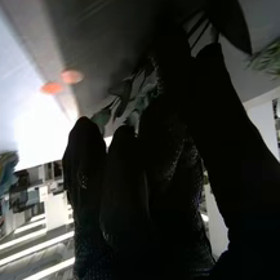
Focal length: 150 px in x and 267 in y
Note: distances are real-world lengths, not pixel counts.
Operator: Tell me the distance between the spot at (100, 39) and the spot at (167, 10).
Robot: About 3.8 cm
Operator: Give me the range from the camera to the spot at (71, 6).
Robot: About 6.3 cm
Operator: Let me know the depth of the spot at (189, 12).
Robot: About 8.0 cm
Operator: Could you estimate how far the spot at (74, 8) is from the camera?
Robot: About 6.4 cm
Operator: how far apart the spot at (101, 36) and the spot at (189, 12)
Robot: About 4.9 cm
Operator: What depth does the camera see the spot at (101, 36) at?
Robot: About 8.0 cm
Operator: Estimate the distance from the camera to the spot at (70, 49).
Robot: About 8.2 cm
